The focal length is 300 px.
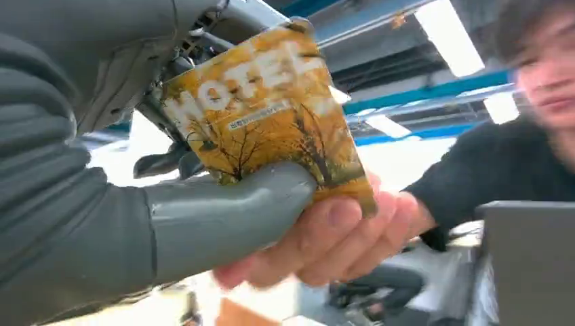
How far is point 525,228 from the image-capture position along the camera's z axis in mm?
157

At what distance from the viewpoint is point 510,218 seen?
0.162 meters

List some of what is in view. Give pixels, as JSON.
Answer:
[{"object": "yellow hotel card", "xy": [267, 109]}]

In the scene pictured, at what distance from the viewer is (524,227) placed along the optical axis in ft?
0.518

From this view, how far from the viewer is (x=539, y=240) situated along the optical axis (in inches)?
6.06
